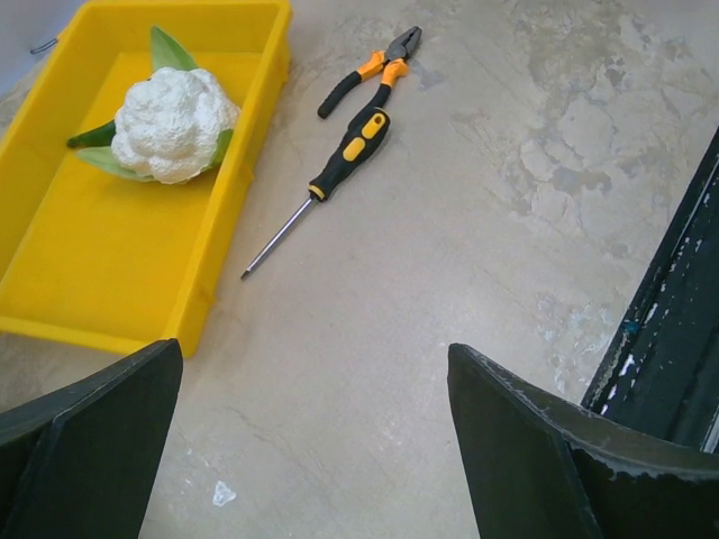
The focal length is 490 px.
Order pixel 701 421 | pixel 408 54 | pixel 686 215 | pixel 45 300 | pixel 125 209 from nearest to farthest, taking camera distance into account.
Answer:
pixel 701 421 → pixel 686 215 → pixel 45 300 → pixel 125 209 → pixel 408 54

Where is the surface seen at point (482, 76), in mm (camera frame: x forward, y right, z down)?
(481, 120, -189)

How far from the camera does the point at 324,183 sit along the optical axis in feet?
1.406

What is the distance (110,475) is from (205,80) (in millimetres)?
410

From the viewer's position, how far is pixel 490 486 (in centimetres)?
10.8

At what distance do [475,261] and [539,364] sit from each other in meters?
0.094

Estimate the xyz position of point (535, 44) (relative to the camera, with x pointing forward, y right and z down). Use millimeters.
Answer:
(490, 175, -225)

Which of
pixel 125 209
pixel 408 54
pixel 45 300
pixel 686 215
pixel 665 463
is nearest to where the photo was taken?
pixel 665 463

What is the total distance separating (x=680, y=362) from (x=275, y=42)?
42.3cm

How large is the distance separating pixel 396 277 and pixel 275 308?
4.06 inches

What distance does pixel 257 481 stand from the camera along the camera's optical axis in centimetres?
34.7

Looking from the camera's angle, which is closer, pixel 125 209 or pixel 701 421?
pixel 701 421

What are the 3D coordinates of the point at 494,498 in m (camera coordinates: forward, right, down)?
(0.105, 0.029, 0.049)

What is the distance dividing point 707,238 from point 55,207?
584 mm

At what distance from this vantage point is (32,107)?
18.10 inches

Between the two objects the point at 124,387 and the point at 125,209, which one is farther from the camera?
the point at 125,209

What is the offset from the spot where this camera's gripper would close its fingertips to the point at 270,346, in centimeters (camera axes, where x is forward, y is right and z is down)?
(24.2, -5.8, 3.7)

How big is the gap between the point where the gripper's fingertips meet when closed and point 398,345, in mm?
237

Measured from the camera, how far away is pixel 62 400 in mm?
91

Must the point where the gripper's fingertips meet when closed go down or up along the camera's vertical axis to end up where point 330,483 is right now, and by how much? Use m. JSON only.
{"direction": "down", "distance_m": 0.127}

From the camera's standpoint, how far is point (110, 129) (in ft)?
1.581

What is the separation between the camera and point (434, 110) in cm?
47.0

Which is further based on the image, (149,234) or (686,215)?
(149,234)

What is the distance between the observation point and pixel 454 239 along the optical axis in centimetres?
41.1

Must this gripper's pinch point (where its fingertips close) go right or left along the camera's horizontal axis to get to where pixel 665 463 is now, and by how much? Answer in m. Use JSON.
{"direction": "right", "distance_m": 0.053}

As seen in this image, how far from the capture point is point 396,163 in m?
0.450

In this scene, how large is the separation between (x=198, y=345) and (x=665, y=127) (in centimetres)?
44.4
